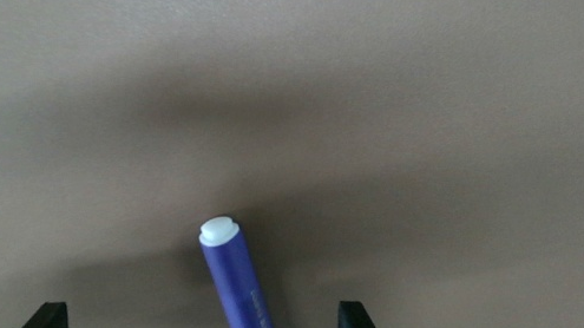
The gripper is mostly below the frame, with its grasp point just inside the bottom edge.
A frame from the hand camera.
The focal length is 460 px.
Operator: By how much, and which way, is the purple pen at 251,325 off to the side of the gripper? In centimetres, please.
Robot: Approximately 1.8 centimetres right.
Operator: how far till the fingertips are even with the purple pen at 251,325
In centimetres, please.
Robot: 0.6 centimetres ahead.
